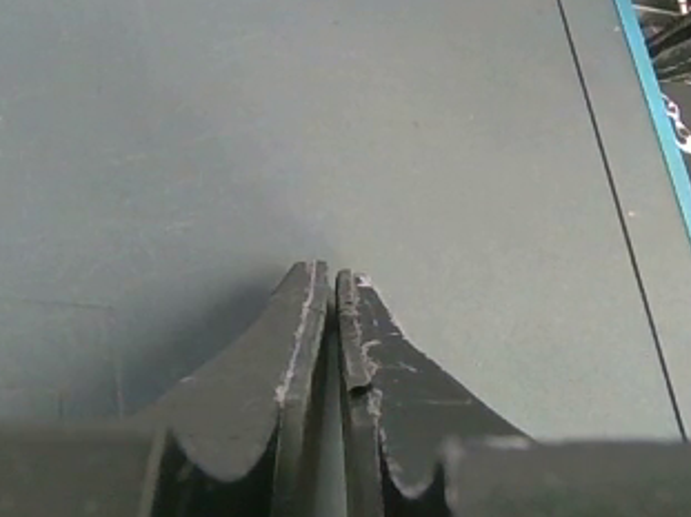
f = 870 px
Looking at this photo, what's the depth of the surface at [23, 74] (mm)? 149 mm
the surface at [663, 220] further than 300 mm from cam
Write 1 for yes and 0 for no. 0
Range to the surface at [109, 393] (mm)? 139 mm
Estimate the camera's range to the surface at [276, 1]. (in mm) 173 mm
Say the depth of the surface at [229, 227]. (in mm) 154 mm
